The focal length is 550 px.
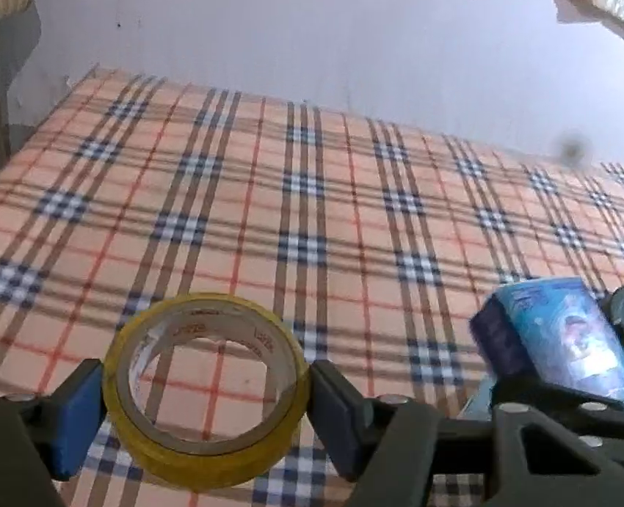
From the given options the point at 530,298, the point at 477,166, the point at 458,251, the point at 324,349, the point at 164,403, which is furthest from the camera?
the point at 477,166

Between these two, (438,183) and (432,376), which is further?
(438,183)

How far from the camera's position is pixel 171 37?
3.400 feet

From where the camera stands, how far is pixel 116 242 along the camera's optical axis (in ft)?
1.294

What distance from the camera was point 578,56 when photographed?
3.376 feet

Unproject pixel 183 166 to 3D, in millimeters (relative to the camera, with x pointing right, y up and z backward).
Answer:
(-118, 82, -497)

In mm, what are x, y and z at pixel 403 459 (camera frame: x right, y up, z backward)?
(16, -33, -84)

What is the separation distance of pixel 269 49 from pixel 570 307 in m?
0.986

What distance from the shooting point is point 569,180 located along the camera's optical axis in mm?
660

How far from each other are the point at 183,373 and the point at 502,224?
365 mm

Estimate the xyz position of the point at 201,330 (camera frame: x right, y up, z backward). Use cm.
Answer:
(-3.3, -2.3, -16.1)

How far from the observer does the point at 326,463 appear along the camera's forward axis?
0.296m

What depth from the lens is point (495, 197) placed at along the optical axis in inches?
22.61

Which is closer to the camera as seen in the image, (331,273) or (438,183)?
(331,273)

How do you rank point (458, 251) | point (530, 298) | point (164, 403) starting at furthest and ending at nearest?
1. point (458, 251)
2. point (164, 403)
3. point (530, 298)

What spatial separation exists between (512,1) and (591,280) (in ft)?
2.362

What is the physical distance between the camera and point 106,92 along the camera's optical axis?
592mm

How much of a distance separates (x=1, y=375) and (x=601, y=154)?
128.0cm

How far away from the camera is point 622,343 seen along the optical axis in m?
0.240

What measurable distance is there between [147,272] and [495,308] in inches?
10.52

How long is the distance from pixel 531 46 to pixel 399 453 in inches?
44.85

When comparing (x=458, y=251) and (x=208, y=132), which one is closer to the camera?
(x=458, y=251)

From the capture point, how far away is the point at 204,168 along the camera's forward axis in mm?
500
